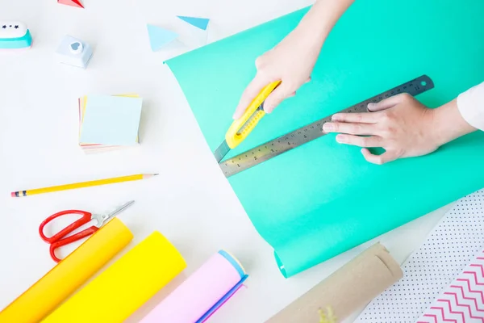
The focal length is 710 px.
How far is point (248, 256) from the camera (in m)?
0.907
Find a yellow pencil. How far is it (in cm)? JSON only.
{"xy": [82, 185], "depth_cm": 91.4}
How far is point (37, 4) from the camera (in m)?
1.013
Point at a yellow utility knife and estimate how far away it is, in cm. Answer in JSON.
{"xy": [245, 123], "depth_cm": 89.3}
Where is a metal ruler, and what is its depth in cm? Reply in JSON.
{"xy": [313, 130], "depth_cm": 96.0}
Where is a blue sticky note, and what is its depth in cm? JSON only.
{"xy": [111, 120], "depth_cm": 93.7}
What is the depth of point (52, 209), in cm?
91.0
